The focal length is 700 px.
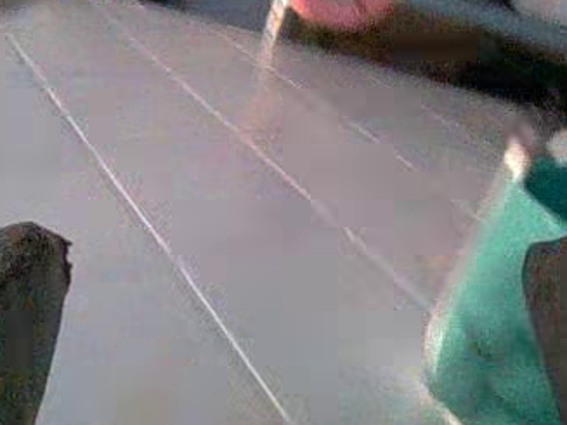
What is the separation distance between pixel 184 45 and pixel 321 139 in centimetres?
19.5

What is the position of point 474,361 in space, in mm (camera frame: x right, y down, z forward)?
(57, 45, 215)

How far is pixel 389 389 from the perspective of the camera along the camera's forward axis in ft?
0.879

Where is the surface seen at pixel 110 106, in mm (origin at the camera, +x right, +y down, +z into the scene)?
(-112, -68, 444)

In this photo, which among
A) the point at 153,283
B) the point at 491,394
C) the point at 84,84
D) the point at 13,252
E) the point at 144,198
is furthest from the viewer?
the point at 84,84

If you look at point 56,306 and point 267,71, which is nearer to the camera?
point 56,306

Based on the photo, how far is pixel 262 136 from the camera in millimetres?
464

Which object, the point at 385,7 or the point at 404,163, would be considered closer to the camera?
the point at 404,163

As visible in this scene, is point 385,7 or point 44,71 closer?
point 44,71

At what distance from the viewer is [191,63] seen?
570 millimetres

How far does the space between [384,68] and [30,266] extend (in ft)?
2.113

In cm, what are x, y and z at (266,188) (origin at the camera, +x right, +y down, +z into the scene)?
(-1.0, -1.4, 39.5)

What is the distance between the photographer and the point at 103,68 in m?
0.505

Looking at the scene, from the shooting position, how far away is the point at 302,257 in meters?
0.337

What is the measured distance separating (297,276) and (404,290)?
0.053 metres

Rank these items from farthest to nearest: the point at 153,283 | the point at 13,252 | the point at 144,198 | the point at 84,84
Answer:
the point at 84,84 → the point at 144,198 → the point at 153,283 → the point at 13,252

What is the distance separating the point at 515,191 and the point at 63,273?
0.163m

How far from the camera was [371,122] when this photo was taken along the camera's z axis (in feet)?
1.792

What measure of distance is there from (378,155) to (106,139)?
0.190 meters

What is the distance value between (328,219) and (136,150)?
0.380 ft

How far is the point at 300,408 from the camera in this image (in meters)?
0.246

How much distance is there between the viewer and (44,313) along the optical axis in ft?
0.295

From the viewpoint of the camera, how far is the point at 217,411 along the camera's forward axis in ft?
0.765
